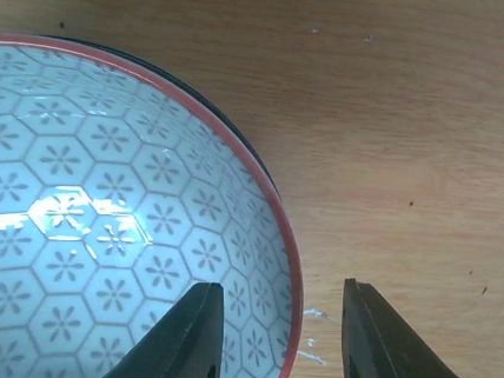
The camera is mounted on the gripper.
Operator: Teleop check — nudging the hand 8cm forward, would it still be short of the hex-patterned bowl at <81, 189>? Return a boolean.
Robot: false
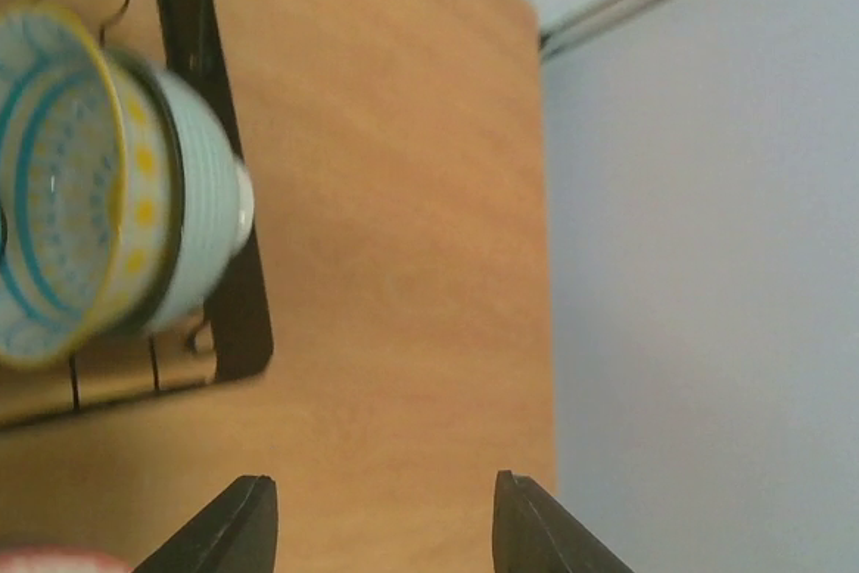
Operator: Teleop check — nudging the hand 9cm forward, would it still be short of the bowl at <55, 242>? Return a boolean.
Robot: true
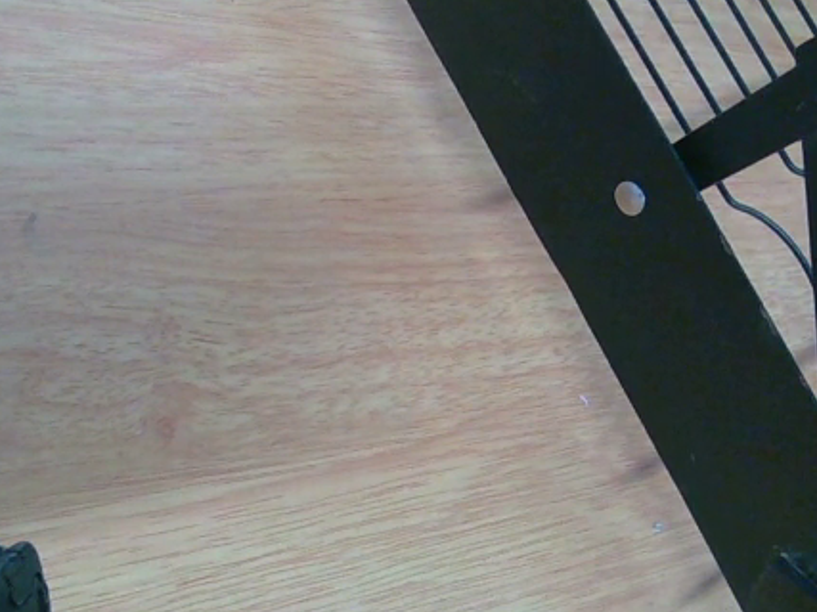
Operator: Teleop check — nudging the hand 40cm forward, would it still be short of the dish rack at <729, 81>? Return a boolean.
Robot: false
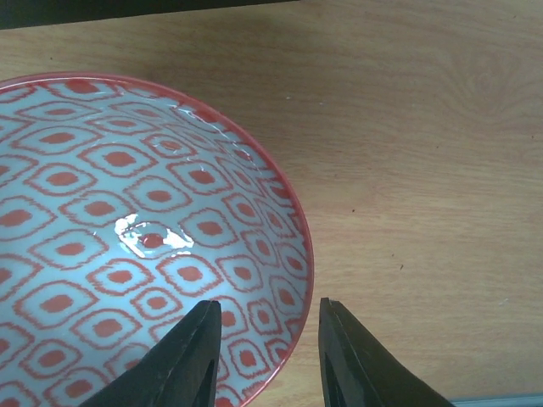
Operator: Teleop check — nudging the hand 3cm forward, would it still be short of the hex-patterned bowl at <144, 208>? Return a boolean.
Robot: true
